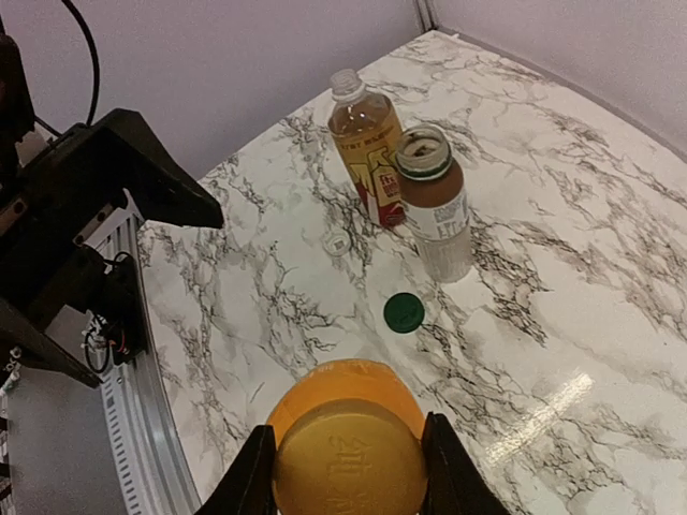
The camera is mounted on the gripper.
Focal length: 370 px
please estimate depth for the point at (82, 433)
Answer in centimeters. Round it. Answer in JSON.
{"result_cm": 43}
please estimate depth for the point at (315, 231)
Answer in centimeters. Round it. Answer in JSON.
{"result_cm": 46}
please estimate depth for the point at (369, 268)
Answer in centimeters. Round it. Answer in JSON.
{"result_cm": 41}
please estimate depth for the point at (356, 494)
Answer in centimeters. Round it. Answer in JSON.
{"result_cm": 8}
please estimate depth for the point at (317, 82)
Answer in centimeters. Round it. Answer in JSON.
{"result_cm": 67}
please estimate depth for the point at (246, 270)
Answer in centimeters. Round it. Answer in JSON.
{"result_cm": 47}
